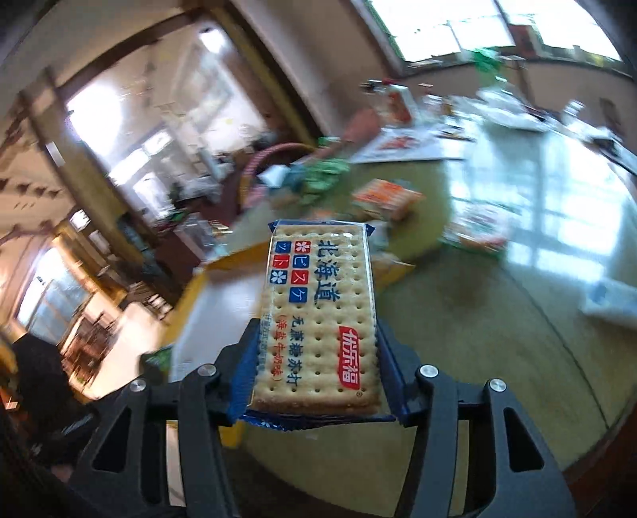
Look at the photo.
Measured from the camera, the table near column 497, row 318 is 19.8 centimeters away.
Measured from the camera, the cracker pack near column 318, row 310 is 11.3 centimeters away.
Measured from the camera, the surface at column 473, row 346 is 19.7 centimeters away.
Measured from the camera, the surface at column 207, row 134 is 143.9 centimeters away.
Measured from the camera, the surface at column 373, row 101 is 71.9 centimeters away.
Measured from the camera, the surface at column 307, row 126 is 182.8 centimeters away.
